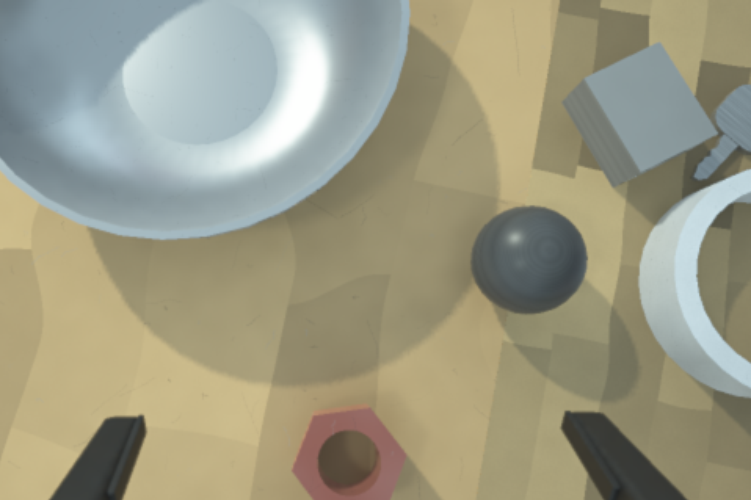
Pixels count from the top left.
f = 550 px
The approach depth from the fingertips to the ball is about 8.9cm.
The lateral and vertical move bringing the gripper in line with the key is 18.2cm right and 3.0cm up.
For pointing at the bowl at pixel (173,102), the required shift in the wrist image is up.
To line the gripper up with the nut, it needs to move 0.9cm right.
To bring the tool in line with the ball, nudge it right.
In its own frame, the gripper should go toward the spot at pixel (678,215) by 14.3cm right and 0.1cm up.
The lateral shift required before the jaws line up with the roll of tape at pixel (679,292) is 13.4cm right.
